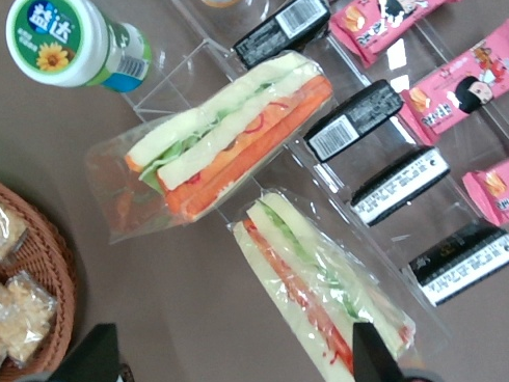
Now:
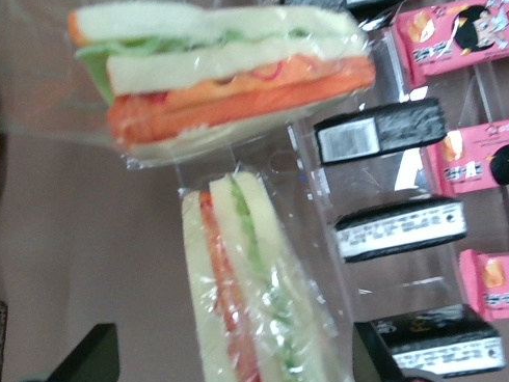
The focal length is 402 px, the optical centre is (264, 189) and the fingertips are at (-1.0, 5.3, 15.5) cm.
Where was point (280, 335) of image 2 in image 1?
[338, 296]
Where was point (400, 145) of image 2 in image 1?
[373, 125]
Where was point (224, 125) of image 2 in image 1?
[243, 174]
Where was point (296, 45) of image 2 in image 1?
[266, 96]
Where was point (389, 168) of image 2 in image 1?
[379, 135]
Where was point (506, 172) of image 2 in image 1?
[471, 101]
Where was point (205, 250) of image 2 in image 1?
[265, 261]
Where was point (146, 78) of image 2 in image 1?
[184, 171]
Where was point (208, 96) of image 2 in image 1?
[225, 161]
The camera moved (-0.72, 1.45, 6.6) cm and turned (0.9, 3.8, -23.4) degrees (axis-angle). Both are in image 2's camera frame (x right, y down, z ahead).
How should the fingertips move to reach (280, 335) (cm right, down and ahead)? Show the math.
Same point in image 1: (338, 296)
Lens distortion: small
Corrected for the turn = (338, 296) rotated by (-0.9, -3.8, 23.4) degrees = (262, 317)
Shift in x = 262 − 280 = -18 px
Pixels from centre = 262 − 264 = -2 px
Depth = (focal length × move right − pixels from centre × move ahead) / shift = (402 × (-0.72) − (-2) × 6.6) / (-18) = (-289.44 − (-13.2)) / (-18) = -276.24 / (-18) = 15.3 cm
Right of the camera = (x − centre x) × depth / focal length = (280 − 264) × 15.3 / 402 = 0.6 cm
Down from the camera = (y − centre y) × depth / focal length = (335 − 189) × 15.3 / 402 = 5.6 cm
Offset = (right, down, depth) − fingertips = (0.6, 5.6, 15.3) − (-1.0, 5.3, 15.5) = (1.6, 0.3, -0.2) cm
Between the fingers? yes
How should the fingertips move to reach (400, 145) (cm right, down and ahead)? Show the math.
Same point in image 1: (373, 125)
Lens distortion: small
Corrected for the turn = (373, 125) rotated by (-0.9, -3.8, 23.4) degrees = (360, 175)
Shift in x = 360 − 400 = -40 px
Pixels from centre = 360 − 264 = 96 px
Depth = (focal length × move right − pixels from centre × move ahead) / shift = (402 × (-0.72) − 96 × 6.6) / (-40) = (-289.44 − 633.6) / (-40) = -923.04 / (-40) = 23.1 cm
Right of the camera = (x − centre x) × depth / focal length = (400 − 264) × 23.1 / 402 = 7.8 cm
Down from the camera = (y − centre y) × depth / focal length = (145 − 189) × 23.1 / 402 = -2.5 cm
Offset = (right, down, depth) − fingertips = (7.8, -2.5, 23.1) − (-1.0, 5.3, 15.5) = (8.8, -7.8, 7.6) cm
Between the fingers? no
